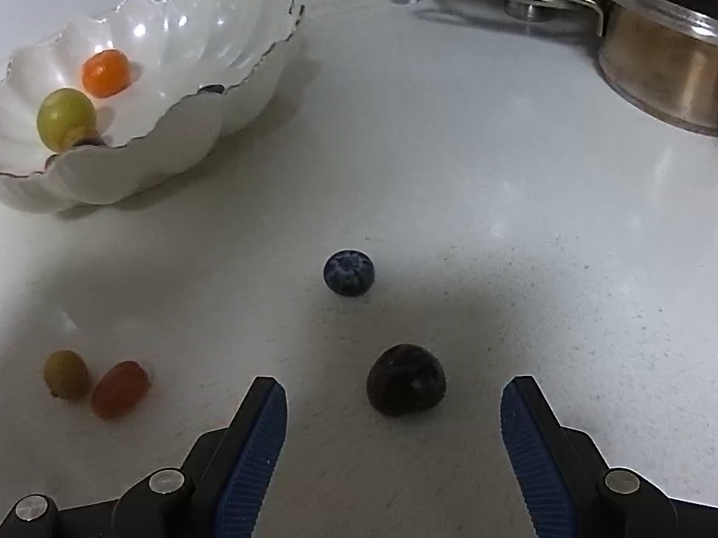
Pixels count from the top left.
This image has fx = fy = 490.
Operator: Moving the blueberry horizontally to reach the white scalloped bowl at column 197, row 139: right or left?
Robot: Left.
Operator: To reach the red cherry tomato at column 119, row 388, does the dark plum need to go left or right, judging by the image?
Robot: Left.
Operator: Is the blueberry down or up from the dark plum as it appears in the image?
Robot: Up.
